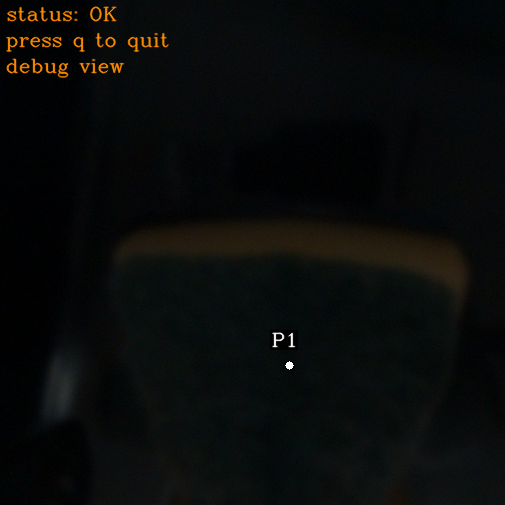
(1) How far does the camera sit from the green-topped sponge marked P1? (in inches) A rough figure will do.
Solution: 3 inches
